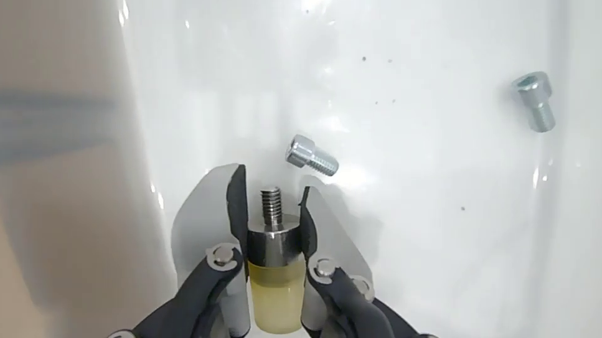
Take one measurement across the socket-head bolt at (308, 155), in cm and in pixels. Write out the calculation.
True size ≈ 2.3 cm
Edges: (289, 146), (337, 169)
Size in pixels = √((337 − 289)² + (169 − 146)²) = 53 px
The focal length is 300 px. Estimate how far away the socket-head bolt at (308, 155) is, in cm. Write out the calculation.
Depth = focal length × true size ÷ size in pixels = 300 × 2.3 ÷ 53 = 13.0 cm
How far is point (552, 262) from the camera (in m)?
0.13
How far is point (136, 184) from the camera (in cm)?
13.8
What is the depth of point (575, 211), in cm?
12.1
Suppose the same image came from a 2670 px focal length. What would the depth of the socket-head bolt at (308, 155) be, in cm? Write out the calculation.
Depth = focal length × true size ÷ size in pixels = 2670 × 2.3 ÷ 53 = 115.9 cm
